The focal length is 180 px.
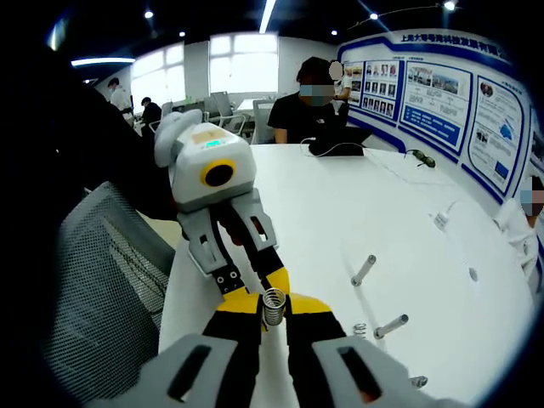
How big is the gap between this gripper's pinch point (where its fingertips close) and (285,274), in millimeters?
27

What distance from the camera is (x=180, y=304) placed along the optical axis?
190 mm

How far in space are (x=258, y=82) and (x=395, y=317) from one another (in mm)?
4780

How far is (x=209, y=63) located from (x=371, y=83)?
3.683 meters

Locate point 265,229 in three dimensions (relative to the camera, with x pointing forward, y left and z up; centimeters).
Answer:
(16.4, 0.9, -1.8)

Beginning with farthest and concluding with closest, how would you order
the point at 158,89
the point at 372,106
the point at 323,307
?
the point at 158,89 → the point at 372,106 → the point at 323,307

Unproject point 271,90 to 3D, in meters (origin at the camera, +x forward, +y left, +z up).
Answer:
(3.758, 0.085, 2.986)

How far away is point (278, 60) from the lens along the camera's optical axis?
10.644ft

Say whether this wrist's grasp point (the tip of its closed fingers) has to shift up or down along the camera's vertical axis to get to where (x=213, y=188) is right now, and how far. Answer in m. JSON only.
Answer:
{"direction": "up", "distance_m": 0.080}

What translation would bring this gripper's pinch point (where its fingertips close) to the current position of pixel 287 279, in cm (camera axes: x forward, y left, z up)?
(2.5, -0.7, 0.1)

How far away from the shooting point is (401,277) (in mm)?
222

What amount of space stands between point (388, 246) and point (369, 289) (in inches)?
4.11

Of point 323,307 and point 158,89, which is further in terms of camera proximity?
point 158,89

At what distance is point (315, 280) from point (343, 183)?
0.302 m

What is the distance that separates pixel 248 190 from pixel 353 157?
569 millimetres

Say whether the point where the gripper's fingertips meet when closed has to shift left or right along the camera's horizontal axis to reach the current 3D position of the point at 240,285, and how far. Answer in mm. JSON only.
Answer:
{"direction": "left", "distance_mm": 32}

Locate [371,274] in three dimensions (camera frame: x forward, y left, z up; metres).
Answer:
(0.234, -0.149, -0.099)

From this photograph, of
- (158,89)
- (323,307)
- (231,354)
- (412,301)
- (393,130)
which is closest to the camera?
(231,354)

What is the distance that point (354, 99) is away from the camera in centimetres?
306.4

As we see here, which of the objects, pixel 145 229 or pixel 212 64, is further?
pixel 212 64

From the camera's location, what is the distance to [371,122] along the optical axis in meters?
2.756

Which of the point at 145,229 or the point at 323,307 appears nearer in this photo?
the point at 323,307

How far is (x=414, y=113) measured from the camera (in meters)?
1.661

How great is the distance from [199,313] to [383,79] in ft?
11.678

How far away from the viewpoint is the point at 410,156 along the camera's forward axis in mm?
741

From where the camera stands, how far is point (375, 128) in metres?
2.685

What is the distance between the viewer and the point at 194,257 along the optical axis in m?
0.139
